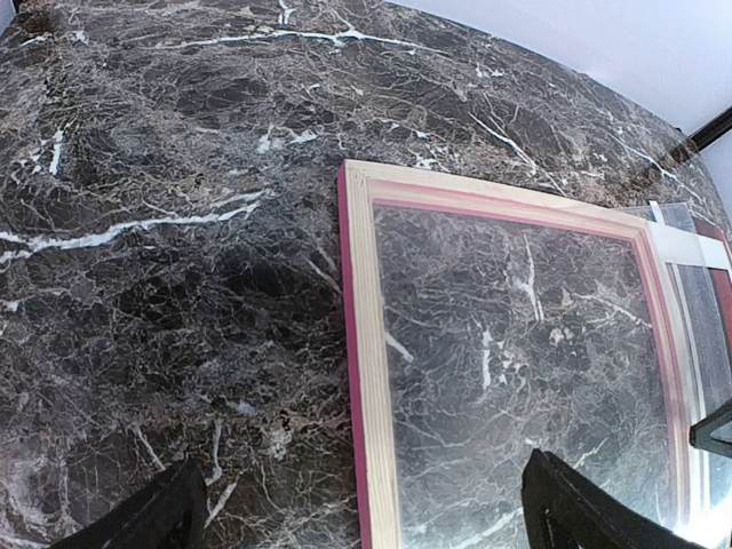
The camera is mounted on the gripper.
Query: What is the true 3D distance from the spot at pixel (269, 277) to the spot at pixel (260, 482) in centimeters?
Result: Approx. 11.2 centimeters
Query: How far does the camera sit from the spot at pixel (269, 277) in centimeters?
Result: Approx. 21.9 centimeters
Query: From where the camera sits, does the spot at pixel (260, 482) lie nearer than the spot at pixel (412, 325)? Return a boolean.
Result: True
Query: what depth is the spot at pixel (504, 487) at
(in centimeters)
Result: Approx. 21.3 centimeters
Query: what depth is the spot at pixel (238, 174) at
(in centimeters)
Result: Approx. 23.6 centimeters
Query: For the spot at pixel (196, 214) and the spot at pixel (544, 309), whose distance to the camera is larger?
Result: The spot at pixel (544, 309)
